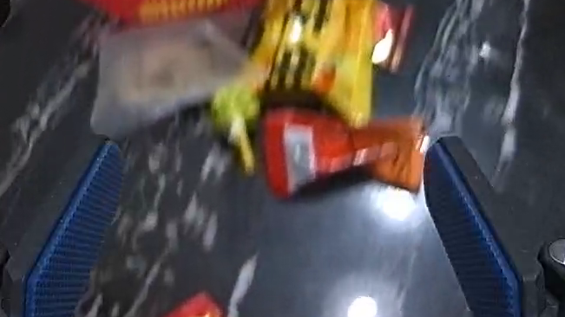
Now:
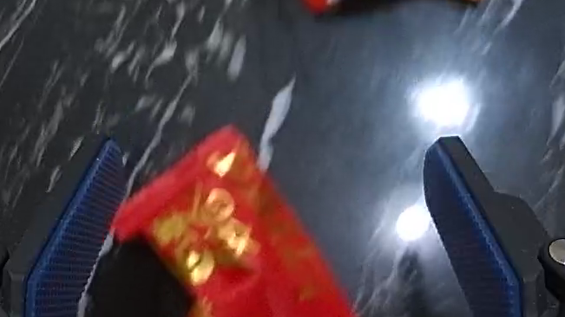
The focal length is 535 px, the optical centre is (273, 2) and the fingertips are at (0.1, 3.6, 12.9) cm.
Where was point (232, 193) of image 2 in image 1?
out of view
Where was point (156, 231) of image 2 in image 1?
out of view
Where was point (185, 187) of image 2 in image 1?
out of view
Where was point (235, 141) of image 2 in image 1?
[209, 306]
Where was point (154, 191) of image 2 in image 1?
out of view
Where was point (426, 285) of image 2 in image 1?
out of view
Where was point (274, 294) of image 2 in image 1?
out of view
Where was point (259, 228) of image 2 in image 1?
out of view
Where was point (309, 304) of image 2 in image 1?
out of view
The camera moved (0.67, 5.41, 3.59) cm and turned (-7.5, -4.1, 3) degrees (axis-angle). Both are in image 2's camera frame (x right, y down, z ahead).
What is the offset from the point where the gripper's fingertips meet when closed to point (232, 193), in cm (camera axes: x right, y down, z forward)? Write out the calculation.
In image 1: out of view, so can't triangulate
Depth by eye ≈ 15.5 cm
Right of the camera ≈ -1.2 cm
Down from the camera ≈ 5.8 cm
Offset = (right, down, depth) - fingertips = (-1.2, 5.8, 15.5) - (0.1, 3.6, 12.9) = (-1.3, 2.2, 2.6) cm
Is that point where the fingertips would close? no
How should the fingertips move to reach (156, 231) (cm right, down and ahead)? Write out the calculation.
In image 1: out of view, so can't triangulate
Depth by eye ≈ 14.5 cm
Right of the camera ≈ -3.5 cm
Down from the camera ≈ 6.8 cm
Offset = (right, down, depth) - fingertips = (-3.5, 6.8, 14.5) - (0.1, 3.6, 12.9) = (-3.6, 3.2, 1.6) cm
Is that point where the fingertips would close? no
